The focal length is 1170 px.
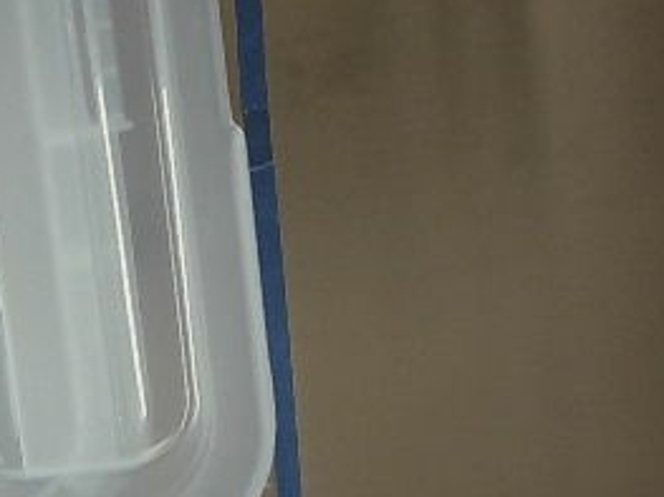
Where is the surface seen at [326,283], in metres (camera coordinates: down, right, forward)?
(0.014, -0.002, 0.463)

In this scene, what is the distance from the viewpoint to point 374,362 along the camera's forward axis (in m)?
0.471

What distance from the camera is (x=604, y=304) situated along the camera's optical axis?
47.4 centimetres

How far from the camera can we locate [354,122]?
1.486ft

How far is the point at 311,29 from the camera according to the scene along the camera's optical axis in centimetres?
44.5

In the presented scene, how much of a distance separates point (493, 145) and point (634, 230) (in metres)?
0.066

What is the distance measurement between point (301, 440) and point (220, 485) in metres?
0.162

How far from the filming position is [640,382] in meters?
0.481

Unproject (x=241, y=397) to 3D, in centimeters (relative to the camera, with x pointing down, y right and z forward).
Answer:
(4.0, -2.5, 31.9)

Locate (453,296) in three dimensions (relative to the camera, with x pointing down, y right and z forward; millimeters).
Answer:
(19, 47, 469)

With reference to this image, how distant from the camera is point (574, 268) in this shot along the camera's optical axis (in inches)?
18.54

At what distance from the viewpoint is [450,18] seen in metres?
0.449

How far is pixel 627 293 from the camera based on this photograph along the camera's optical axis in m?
0.475

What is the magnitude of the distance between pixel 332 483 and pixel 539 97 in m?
0.174

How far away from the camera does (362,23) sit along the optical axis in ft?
1.466
